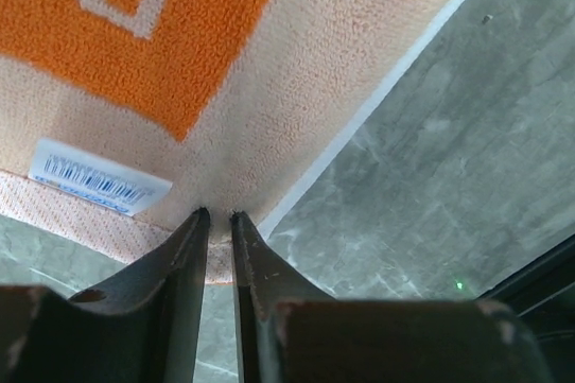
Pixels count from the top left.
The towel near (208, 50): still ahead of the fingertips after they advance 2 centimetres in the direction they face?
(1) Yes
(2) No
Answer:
2
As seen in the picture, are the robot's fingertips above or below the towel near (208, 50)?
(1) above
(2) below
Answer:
2
